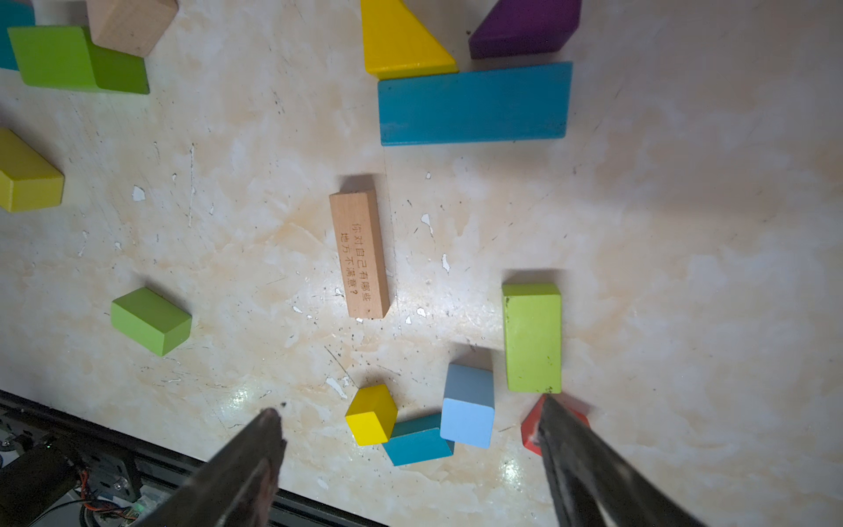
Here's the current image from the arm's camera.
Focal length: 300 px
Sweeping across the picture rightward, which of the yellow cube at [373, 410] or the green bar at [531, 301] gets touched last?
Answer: the green bar
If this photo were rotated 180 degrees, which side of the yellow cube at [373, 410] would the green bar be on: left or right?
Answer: left
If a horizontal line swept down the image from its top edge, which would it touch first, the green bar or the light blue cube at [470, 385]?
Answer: the green bar
